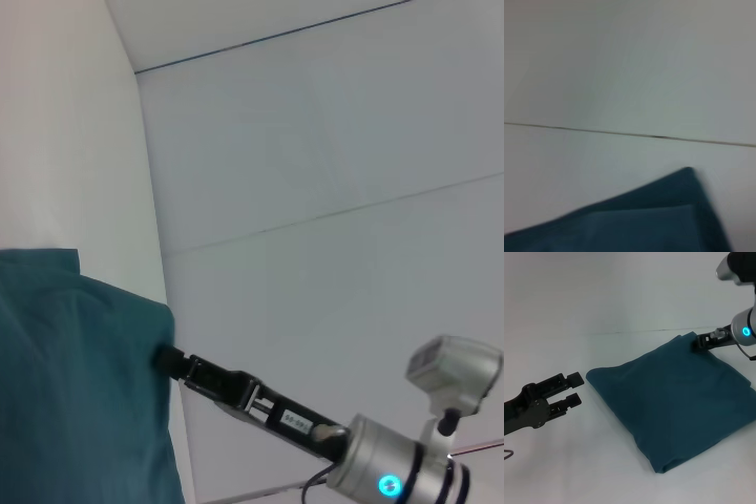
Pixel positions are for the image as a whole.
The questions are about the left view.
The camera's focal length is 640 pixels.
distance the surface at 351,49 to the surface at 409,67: 4.2 inches
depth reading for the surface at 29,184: 18.7 inches
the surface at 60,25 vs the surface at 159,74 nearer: the surface at 60,25
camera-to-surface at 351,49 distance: 43.3 inches
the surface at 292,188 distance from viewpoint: 39.7 inches
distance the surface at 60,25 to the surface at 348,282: 19.9 inches
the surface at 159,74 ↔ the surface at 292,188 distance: 13.7 inches
